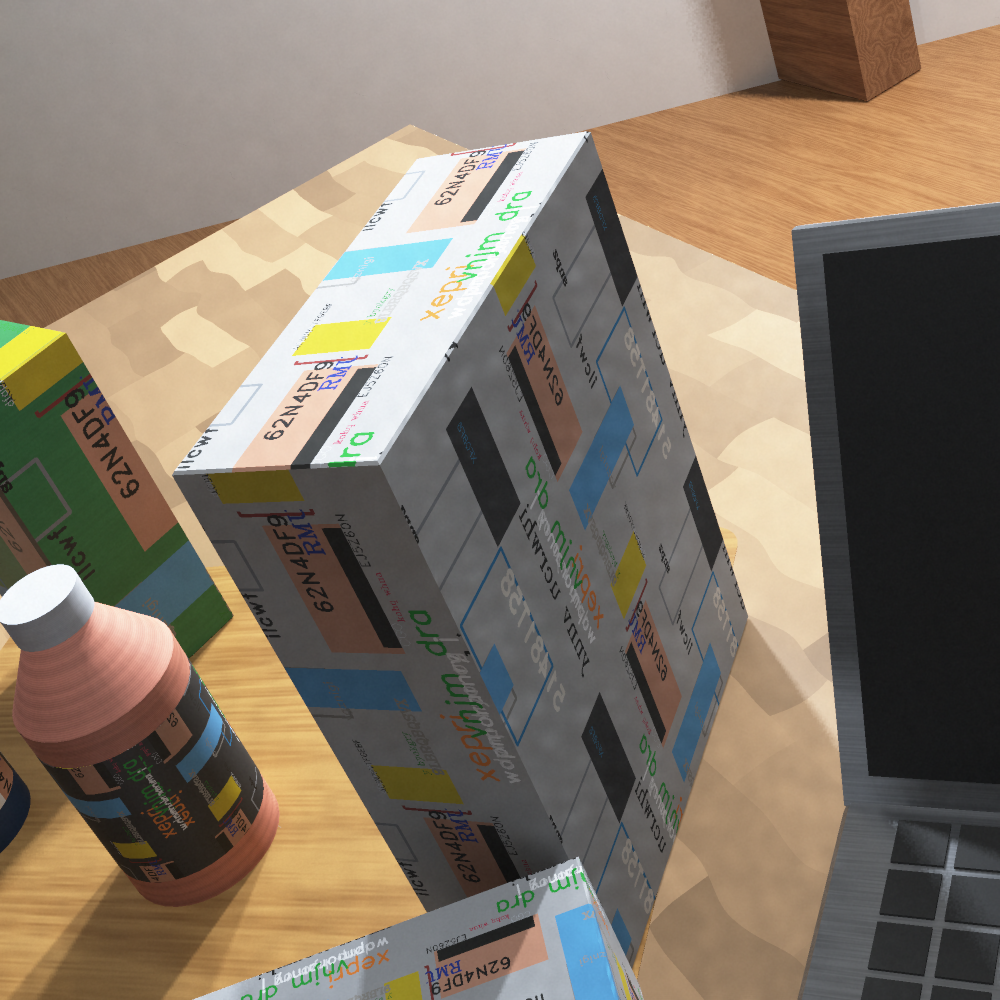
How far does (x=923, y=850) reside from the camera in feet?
1.495

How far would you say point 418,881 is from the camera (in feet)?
1.554

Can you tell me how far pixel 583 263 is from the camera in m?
0.456

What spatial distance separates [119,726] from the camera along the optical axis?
51.1 cm

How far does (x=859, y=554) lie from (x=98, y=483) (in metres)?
0.331

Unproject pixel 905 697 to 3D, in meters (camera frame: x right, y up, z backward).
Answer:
(0.126, -0.061, -0.464)

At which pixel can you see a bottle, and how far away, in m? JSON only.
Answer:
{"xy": [135, 741], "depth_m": 0.516}

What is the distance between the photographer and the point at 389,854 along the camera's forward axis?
0.547m

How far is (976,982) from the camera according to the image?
41.7cm

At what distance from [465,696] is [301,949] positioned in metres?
0.175

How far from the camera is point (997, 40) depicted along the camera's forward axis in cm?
254.5

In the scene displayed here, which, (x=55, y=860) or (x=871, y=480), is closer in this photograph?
(x=871, y=480)

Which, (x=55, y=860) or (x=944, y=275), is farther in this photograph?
(x=55, y=860)

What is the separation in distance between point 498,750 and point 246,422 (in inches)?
4.45

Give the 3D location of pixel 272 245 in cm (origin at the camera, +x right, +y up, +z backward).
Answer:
(-15.8, 17.7, -103.5)

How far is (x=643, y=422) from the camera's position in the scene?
494 millimetres

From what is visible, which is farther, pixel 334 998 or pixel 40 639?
pixel 40 639

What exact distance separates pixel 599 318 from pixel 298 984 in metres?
0.218
